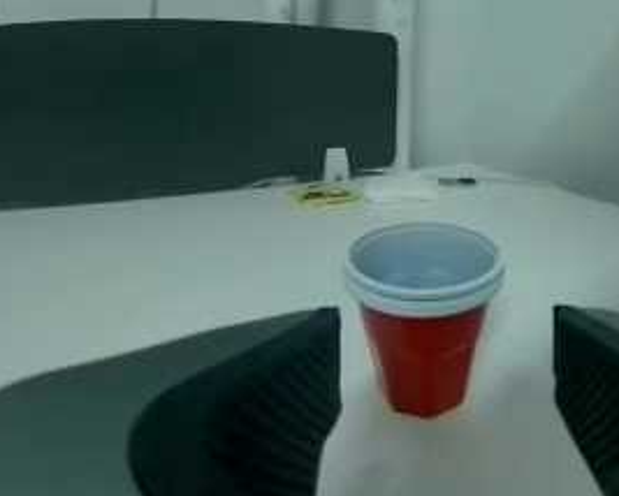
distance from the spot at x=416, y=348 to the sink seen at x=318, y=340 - No sink visible.
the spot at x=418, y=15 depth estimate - 625 mm.
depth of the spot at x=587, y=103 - 422 mm.
